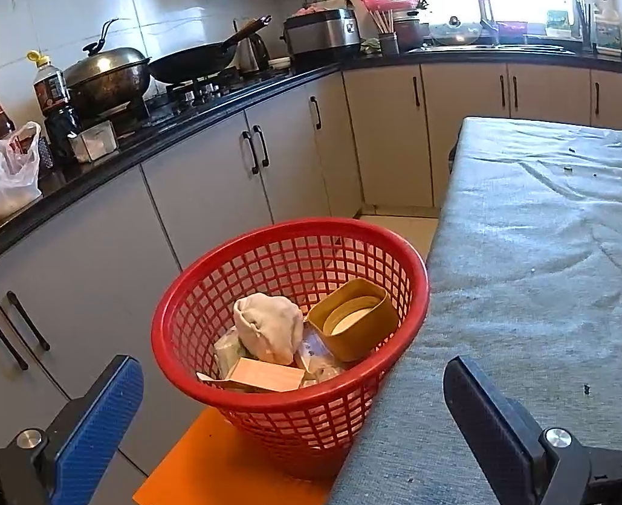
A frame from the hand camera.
**Is the orange stool at (x=231, y=503) further away from the camera than the spot at pixel (x=202, y=80)? Answer yes or no.**
No.

**Give me the depth of the spot at pixel (x=223, y=362).**
Approx. 30.4 centimetres.

**At what distance from the camera does the crumpled white wad at (x=268, y=326) appear?**
Approx. 30.4 centimetres.

**What is the distance between the pale orange box at (x=266, y=375) and the crumpled white wad at (x=268, y=326), measured point to point?**
Approx. 4.7 centimetres.

**Quick one: depth of the pale orange box at (x=266, y=375)?**
Approx. 26.9 centimetres.

**what's the real distance the spot at pixel (x=591, y=101) to the orange stool at (x=231, y=503)**
Approx. 167.7 centimetres.

**Report the depth value at the spot at pixel (x=591, y=101).**
Approx. 108.4 centimetres.

